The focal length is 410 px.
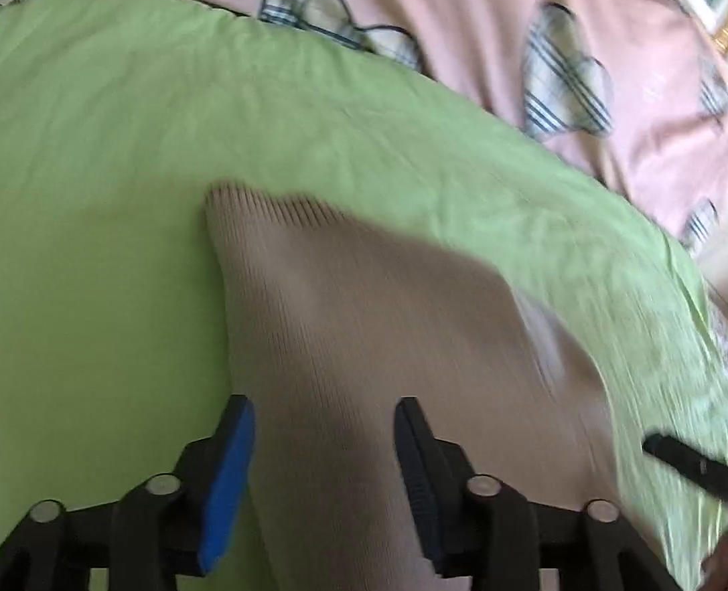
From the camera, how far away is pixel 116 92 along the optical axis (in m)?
0.237

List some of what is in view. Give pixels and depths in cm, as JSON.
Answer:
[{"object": "beige ribbed knit garment", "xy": [345, 320], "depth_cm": 18.9}]

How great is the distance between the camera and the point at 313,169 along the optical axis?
0.299 meters

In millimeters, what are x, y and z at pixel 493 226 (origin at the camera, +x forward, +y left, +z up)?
(403, -133, 70)

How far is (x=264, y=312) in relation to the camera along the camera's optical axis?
0.178 m

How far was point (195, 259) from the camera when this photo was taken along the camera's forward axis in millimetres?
213

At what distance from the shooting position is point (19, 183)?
17.4 cm

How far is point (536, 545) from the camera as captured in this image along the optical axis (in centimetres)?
5.8

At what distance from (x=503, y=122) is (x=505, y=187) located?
0.124 meters

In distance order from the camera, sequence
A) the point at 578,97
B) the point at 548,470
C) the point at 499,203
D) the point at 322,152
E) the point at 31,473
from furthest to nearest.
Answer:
1. the point at 578,97
2. the point at 499,203
3. the point at 322,152
4. the point at 548,470
5. the point at 31,473

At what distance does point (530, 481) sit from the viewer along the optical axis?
0.182m

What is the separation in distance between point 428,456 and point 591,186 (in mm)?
643

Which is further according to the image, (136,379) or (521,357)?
(521,357)

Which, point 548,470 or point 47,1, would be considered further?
point 47,1

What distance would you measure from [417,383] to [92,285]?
166mm

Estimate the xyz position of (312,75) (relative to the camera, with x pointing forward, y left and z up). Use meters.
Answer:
(0.367, 0.047, 0.219)

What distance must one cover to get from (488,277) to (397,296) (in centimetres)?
7.4

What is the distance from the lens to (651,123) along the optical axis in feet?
1.805
